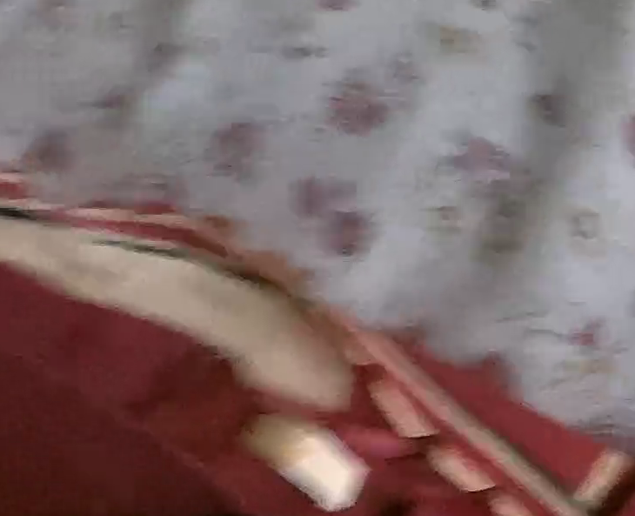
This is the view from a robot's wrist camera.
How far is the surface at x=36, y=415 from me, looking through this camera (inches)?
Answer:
6.5 in
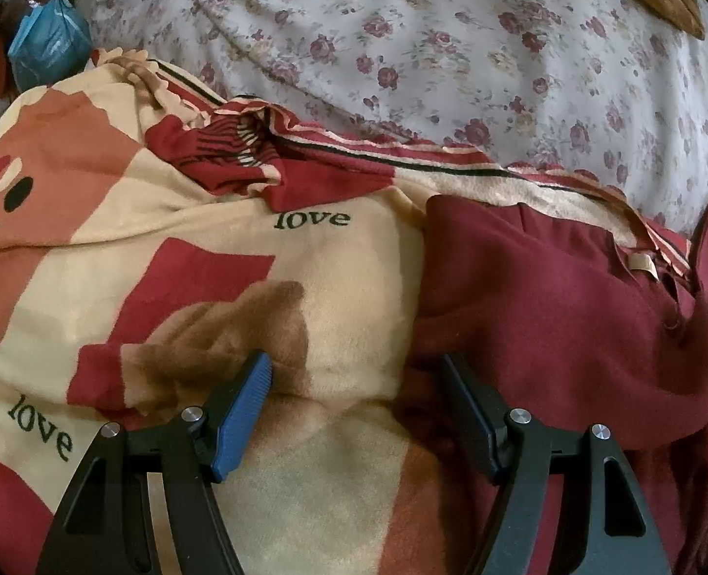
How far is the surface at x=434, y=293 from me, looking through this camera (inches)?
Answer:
5.8 in
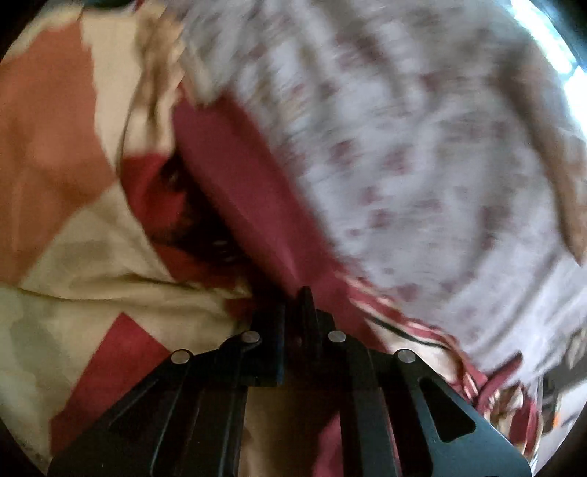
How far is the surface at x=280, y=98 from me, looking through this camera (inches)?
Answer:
6.9 in
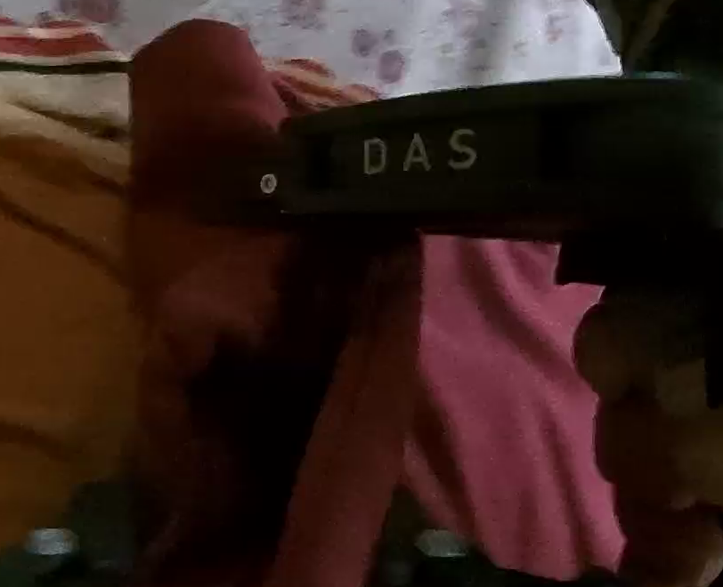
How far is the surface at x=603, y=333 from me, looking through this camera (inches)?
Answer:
4.1 in
